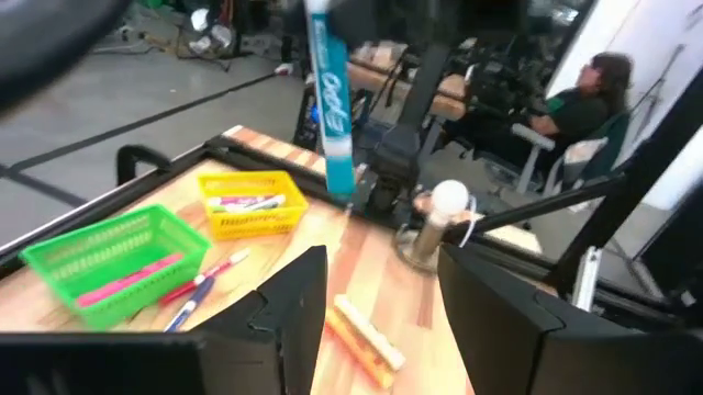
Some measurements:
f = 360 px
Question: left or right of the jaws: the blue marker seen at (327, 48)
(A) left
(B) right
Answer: A

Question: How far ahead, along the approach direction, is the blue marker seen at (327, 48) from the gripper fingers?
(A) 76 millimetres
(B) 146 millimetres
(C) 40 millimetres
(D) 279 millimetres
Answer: A

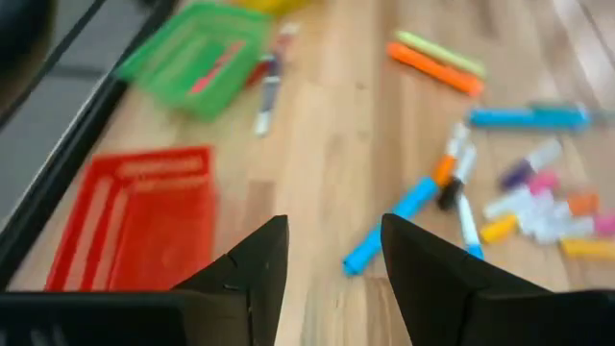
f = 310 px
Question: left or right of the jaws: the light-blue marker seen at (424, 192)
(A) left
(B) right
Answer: B

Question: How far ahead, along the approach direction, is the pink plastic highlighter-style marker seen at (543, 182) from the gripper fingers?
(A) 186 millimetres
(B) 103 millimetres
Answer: A

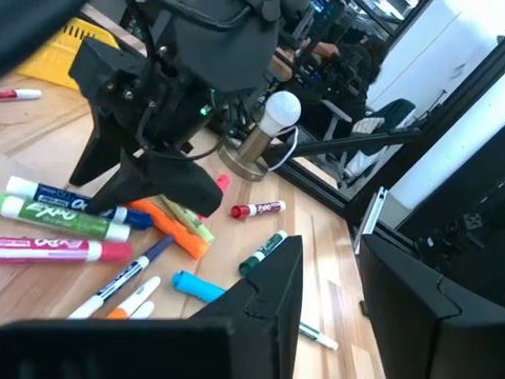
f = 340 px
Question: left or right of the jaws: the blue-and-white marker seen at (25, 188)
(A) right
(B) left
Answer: B

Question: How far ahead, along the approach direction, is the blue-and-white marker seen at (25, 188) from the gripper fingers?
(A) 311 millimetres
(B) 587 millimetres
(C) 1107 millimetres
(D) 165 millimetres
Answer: D

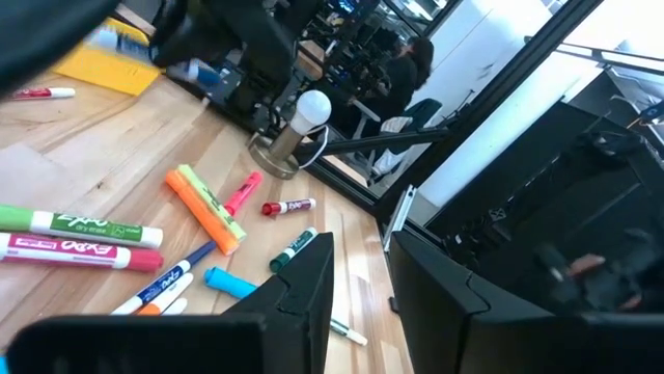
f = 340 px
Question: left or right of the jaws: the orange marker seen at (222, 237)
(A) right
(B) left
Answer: B

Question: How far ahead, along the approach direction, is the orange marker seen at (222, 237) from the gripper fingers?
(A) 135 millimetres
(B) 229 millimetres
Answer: B

